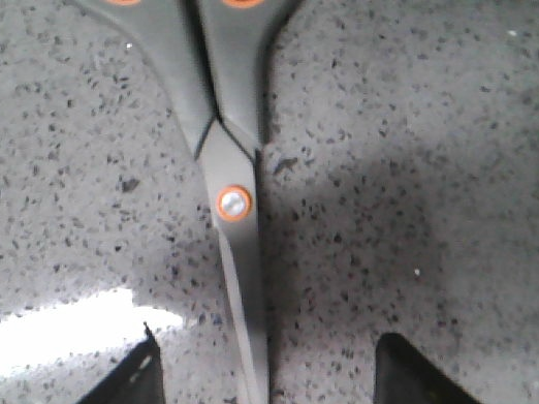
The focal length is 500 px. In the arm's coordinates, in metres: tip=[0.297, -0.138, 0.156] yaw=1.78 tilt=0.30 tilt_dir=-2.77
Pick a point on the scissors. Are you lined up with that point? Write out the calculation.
Scissors: pixel (203, 47)
Going straight down, the gripper lands at: (276, 325)
Error right in the image ≈ -0.019 m
Error up in the image ≈ 0.086 m
Image right, in the arm's axes = (cos(yaw), sin(yaw)) = (cos(1.78), sin(1.78)) = (-0.208, 0.978)
Image up, in the arm's axes = (-sin(yaw), cos(yaw)) = (-0.978, -0.208)
Move = error right * image right + error up * image up = -0.019 * (-0.208, 0.978) + 0.086 * (-0.978, -0.208) = (-0.080, -0.036) m
Goal = tip + move = (0.297, -0.138) + (-0.080, -0.036) = (0.217, -0.174) m
Length of the move = sqrt((-0.080)^2 + (-0.036)^2) = 0.088 m
Lined up (within 0.02 m)? 0.088 >= 0.02, so no
